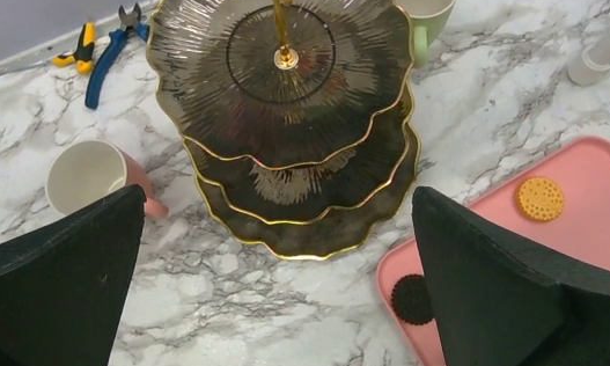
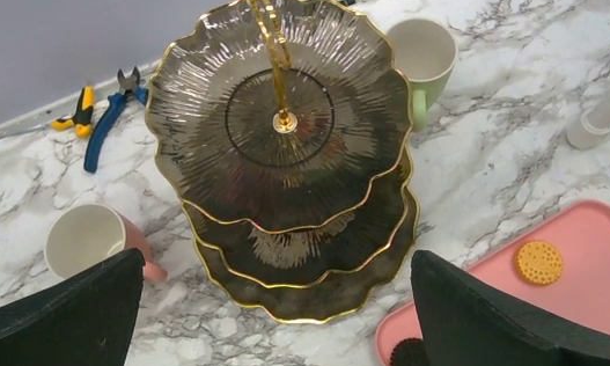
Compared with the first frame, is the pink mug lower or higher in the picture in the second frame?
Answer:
lower
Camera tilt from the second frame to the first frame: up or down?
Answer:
down
